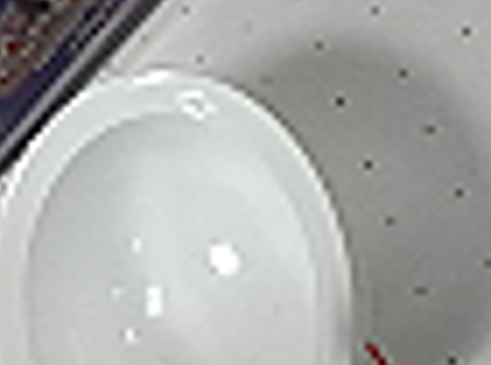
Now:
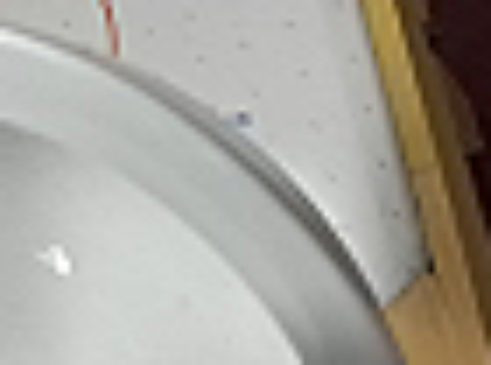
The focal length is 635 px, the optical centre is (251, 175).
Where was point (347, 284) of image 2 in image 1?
moved
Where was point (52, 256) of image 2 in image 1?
out of view
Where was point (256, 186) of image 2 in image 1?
moved
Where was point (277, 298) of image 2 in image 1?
moved
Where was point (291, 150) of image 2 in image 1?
out of view
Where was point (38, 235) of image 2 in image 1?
out of view
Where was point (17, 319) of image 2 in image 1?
out of view
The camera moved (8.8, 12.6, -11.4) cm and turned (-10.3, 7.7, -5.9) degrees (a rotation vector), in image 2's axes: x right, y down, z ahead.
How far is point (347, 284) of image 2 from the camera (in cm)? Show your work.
Same point in image 1: it moved, so can't triangulate
Depth by eye ≈ 11.0 cm
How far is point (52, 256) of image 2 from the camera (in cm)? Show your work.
Same point in image 1: out of view, so can't triangulate
Depth by eye ≈ 15.9 cm
